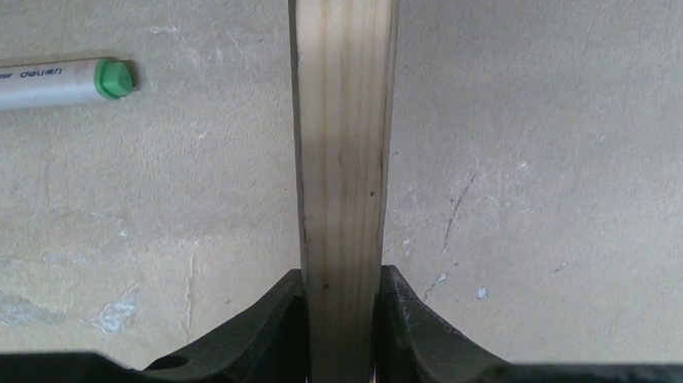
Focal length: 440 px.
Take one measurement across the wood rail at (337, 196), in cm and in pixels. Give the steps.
Physical span: about 1.7 cm
Endpoints: (299, 196), (385, 196)
Span in pixels = 385 - 299 = 86 px
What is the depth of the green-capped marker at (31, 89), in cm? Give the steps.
Physical span: about 1.3 cm
Endpoints: (29, 64), (33, 106)
Span in pixels = sqrt((33 - 29)^2 + (106 - 64)^2) = 42 px
Distance from the camera = focal length * physical span / span in pixels = 440 * 1.3 / 42 = 13.6 cm
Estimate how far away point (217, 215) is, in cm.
16.7
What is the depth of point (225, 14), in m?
0.140
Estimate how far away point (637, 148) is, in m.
0.175
